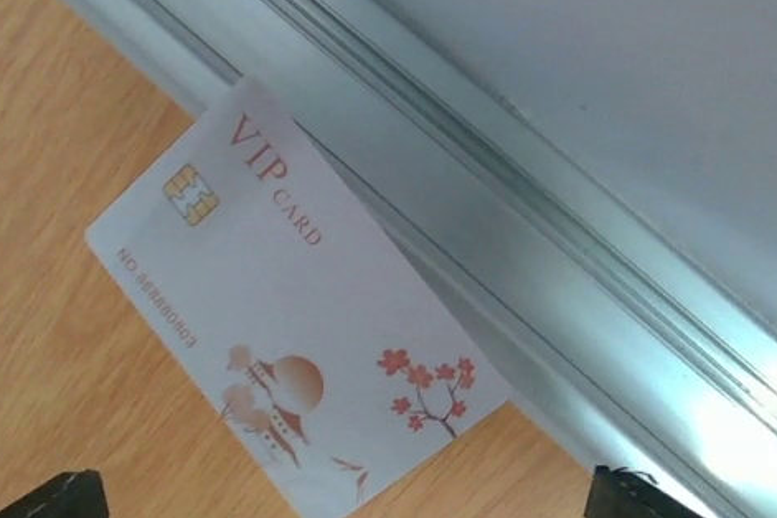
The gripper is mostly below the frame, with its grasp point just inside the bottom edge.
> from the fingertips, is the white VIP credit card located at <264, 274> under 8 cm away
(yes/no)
yes
